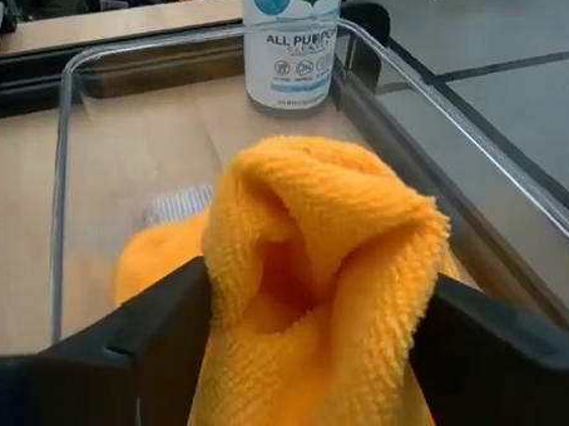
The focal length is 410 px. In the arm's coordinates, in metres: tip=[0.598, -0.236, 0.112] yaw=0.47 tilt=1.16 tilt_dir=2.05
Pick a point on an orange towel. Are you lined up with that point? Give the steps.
Orange towel: at (318, 236)
Going straight down, the gripper lands at: (306, 270)
Error right in the image ≈ 0.002 m
Error up in the image ≈ -0.008 m (measured in the arm's xy plane; from this camera angle, the point appears above the landing spot)
Image right, in the arm's axes = (cos(yaw), sin(yaw)) = (cos(0.47), sin(0.47)) = (0.892, 0.453)
Image up, in the arm's axes = (-sin(yaw), cos(yaw)) = (-0.453, 0.892)
Move = error right * image right + error up * image up = 0.002 * (0.892, 0.453) + (-0.008) * (-0.453, 0.892) = (0.005, -0.006) m
Goal = tip + move = (0.598, -0.236) + (0.005, -0.006) = (0.603, -0.242) m
Length of the move = sqrt(0.005^2 + (-0.006)^2) = 0.008 m
Lined up (within 0.02 m)? 0.008 < 0.02, so yes
